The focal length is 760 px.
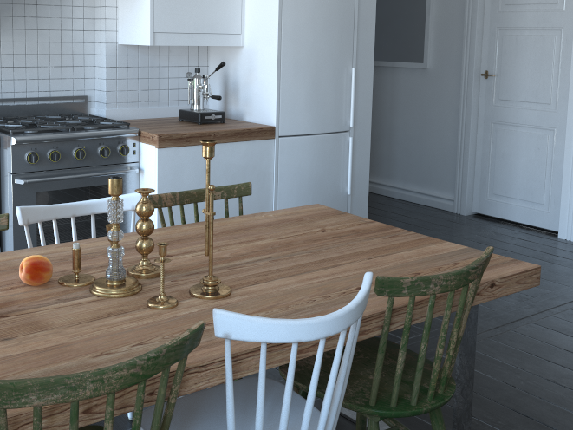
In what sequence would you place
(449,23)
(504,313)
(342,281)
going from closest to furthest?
1. (342,281)
2. (504,313)
3. (449,23)

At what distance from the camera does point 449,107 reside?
622 cm

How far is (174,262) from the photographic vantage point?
7.62 ft

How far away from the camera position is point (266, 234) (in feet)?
8.76

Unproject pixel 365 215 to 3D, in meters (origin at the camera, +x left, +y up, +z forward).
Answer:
(-0.52, 0.00, 5.11)

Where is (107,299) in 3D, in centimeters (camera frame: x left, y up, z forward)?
(47, -22, 199)

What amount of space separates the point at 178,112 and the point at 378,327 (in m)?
3.07

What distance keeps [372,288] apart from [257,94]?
100 inches

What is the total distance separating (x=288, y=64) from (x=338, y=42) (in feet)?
1.31

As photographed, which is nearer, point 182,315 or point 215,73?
point 182,315

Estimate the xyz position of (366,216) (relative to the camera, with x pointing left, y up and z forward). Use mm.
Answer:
(-525, -4, 5118)

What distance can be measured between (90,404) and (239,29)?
3335 millimetres

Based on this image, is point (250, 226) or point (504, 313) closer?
point (250, 226)

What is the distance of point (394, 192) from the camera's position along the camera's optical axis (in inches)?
267

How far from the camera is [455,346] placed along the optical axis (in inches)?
85.4

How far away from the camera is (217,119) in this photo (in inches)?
174

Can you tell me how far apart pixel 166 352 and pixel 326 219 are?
1.52 meters

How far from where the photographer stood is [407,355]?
2.40 meters

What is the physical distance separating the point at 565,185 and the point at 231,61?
2.57 m

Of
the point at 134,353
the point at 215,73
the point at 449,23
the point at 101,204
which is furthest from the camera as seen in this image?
the point at 449,23

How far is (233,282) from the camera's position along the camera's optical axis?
7.09 ft

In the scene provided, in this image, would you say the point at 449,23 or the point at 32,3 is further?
the point at 449,23

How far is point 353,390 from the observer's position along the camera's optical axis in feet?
7.07
